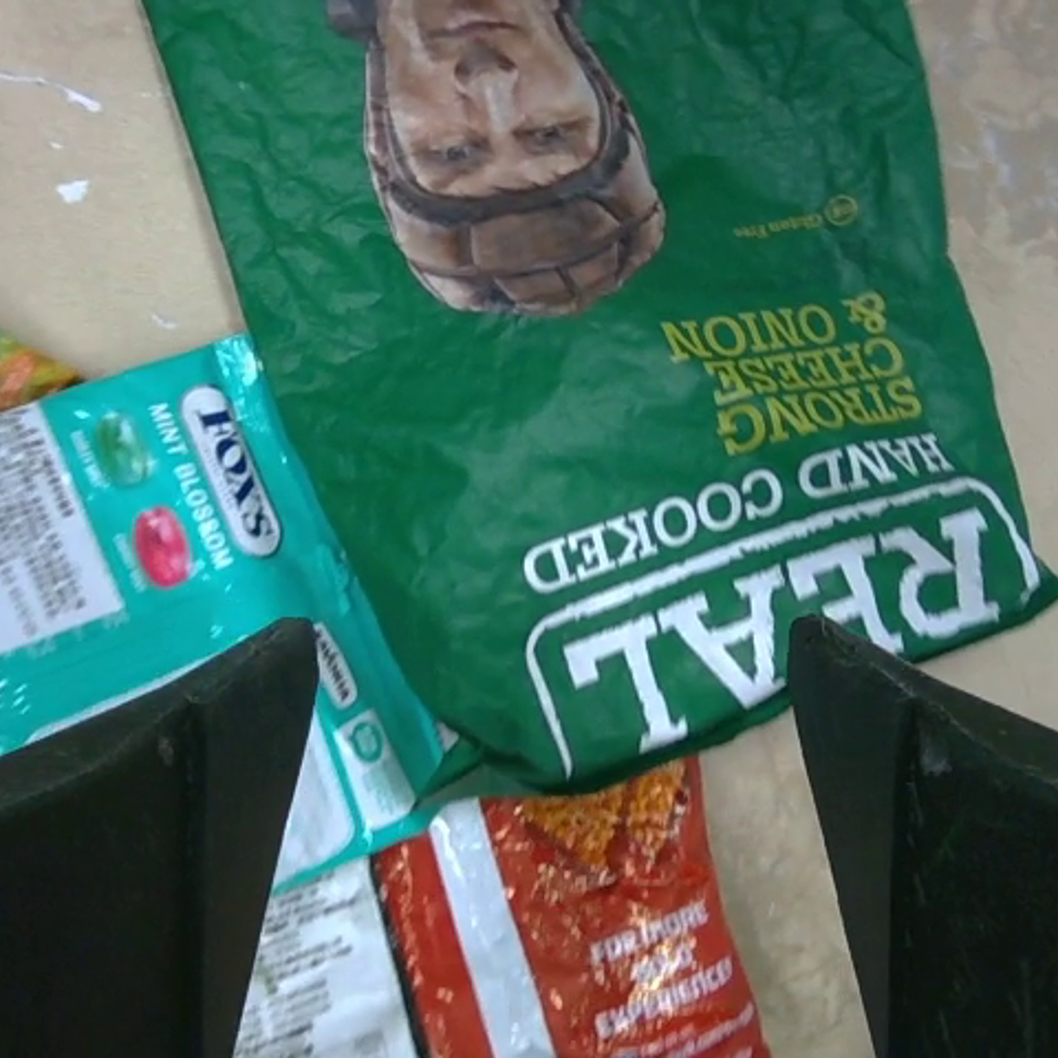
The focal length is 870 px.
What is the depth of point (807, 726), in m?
0.139
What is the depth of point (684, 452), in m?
0.217
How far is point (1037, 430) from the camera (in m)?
0.289
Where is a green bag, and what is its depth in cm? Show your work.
Position in the image: (613, 325)
Edge pixels: (286, 420), (941, 210)
Apparent span = √((941 - 286)² + (420 - 210)²) = 688 px
Physical span ≈ 18.8 cm
Depth = focal length · physical span / apparent span = 870 · 18.8 / 688 = 23.8 cm
